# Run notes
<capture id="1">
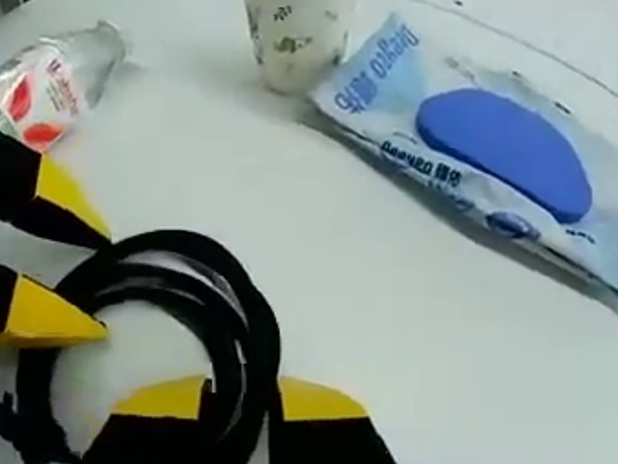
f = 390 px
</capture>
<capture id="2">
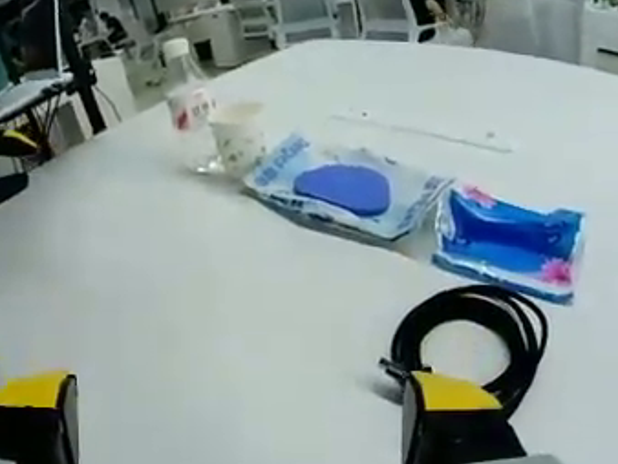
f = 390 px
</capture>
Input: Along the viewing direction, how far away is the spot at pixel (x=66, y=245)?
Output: 39.3 centimeters.
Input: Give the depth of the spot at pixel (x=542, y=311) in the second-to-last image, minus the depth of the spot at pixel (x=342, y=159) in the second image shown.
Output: -30.2 centimeters.
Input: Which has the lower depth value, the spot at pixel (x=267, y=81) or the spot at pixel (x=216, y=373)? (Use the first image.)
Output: The spot at pixel (x=216, y=373).
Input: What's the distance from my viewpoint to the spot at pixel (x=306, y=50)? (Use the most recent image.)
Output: 107.1 centimeters.
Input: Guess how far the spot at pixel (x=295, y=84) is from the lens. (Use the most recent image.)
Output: 77.2 centimeters.
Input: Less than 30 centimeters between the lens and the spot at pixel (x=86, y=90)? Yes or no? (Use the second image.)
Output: No.
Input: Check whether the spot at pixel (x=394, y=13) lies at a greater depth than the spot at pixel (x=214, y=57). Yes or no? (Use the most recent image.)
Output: No.
